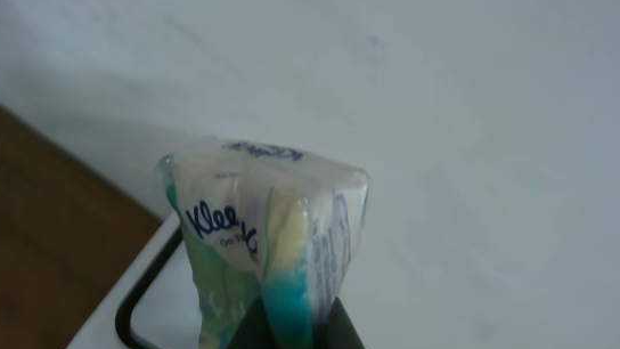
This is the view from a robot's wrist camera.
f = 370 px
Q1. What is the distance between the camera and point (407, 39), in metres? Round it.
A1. 0.20 metres, roughly.

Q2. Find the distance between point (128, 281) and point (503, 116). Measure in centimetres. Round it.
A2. About 22 centimetres.

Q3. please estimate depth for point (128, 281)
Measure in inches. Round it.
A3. Maybe 7 inches.

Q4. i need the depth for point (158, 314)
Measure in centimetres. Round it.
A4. Around 18 centimetres.

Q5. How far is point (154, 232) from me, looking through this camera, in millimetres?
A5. It's about 288 millimetres away.

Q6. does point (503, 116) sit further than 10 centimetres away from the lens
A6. yep

